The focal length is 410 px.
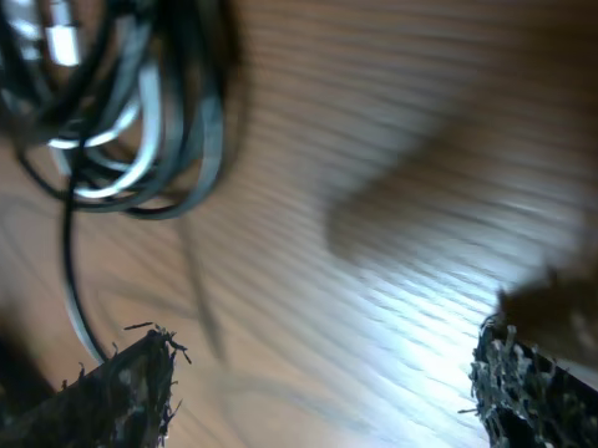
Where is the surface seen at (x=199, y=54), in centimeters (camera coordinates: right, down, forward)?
(-2.8, -4.8, 11.4)

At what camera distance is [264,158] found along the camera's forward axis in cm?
12.2

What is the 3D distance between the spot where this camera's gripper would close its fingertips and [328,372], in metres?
0.04

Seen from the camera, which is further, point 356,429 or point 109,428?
point 356,429

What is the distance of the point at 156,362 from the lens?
0.324ft

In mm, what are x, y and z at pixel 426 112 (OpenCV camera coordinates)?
(29, -25, 89)

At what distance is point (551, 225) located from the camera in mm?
81

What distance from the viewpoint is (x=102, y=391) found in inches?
3.15

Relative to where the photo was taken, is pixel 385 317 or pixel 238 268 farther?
pixel 238 268

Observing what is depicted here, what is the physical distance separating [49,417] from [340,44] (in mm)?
95

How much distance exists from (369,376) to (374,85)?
8.7 centimetres

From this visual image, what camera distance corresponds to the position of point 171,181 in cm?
14.6

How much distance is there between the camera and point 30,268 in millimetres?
278

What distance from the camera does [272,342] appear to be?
14.9 cm

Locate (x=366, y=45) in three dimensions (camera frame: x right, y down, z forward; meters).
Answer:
(0.016, -0.041, 0.092)

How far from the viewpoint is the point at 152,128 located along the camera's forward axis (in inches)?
5.25

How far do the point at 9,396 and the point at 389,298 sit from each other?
380mm

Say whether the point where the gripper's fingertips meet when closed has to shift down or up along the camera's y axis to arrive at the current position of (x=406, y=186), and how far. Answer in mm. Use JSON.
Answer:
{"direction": "up", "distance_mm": 44}

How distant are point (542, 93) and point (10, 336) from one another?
443mm

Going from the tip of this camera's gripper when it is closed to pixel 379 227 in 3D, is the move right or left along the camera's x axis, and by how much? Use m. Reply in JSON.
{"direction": "right", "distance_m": 0.018}

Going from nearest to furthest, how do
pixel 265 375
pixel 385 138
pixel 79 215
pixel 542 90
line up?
1. pixel 542 90
2. pixel 385 138
3. pixel 265 375
4. pixel 79 215

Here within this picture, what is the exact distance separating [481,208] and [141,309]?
16.9cm

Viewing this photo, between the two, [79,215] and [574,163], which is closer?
[574,163]

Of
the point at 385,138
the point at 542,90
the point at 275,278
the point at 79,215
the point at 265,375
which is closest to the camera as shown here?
the point at 542,90

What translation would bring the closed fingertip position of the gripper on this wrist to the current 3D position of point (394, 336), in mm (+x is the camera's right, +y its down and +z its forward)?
(24, -2, 20)

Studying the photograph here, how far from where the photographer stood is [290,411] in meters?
0.16

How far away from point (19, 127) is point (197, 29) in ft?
0.46
